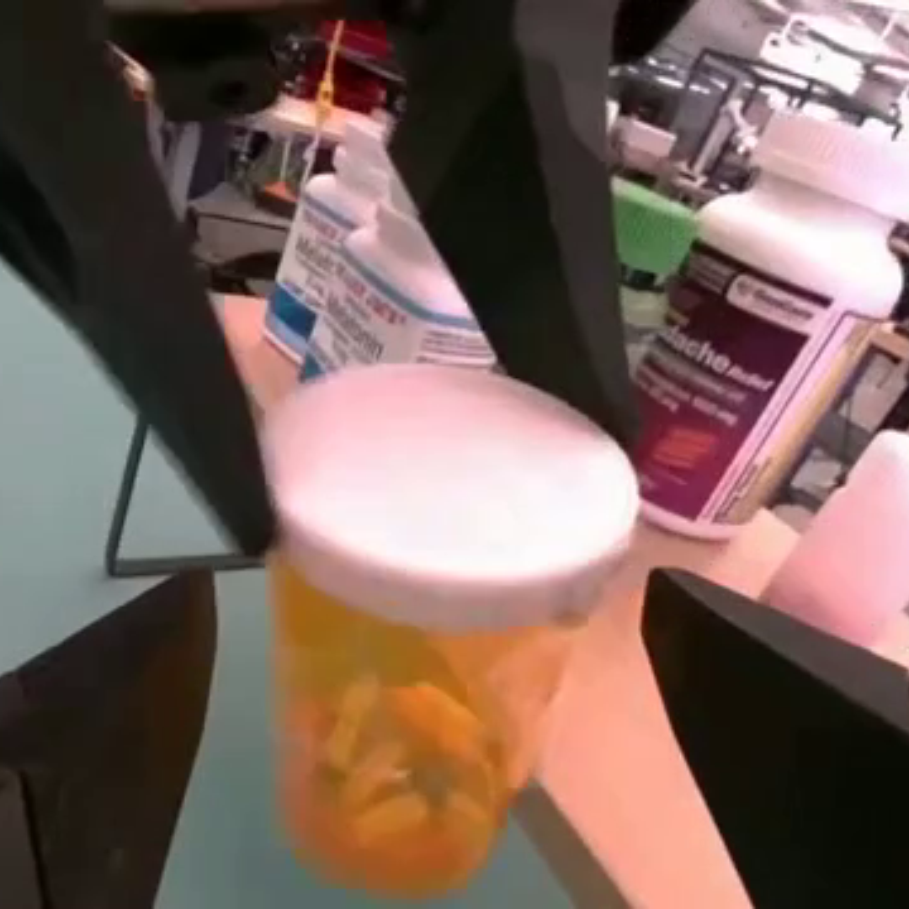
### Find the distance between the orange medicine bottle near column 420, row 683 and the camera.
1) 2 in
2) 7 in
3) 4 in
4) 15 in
3) 4 in

